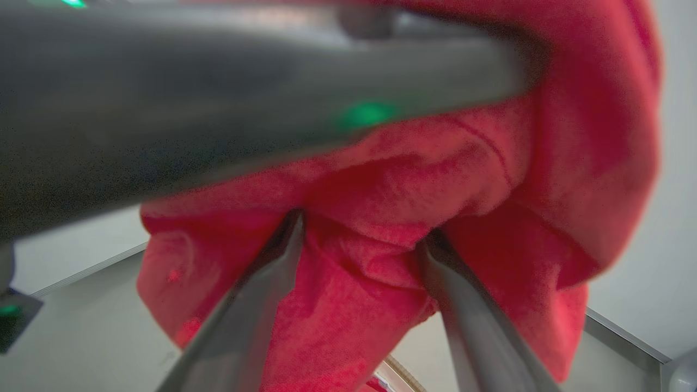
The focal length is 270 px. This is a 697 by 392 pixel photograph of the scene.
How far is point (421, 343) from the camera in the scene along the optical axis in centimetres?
57.2

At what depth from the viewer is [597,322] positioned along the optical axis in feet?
2.018

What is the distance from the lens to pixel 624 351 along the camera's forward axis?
1.841ft

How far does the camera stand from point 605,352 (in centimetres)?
56.0

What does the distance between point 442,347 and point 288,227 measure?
1.925ft

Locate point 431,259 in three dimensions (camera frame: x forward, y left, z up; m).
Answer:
(0.084, -0.026, -0.014)

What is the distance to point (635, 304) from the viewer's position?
1.627 feet

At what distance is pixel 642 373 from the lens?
0.522m

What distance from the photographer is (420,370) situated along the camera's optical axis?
52.7cm

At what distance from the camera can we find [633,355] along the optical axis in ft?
1.813

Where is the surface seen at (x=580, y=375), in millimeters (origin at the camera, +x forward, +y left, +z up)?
(522, -470, -327)

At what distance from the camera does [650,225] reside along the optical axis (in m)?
0.444

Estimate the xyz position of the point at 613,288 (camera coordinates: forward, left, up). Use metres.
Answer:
(0.516, -0.529, -0.146)
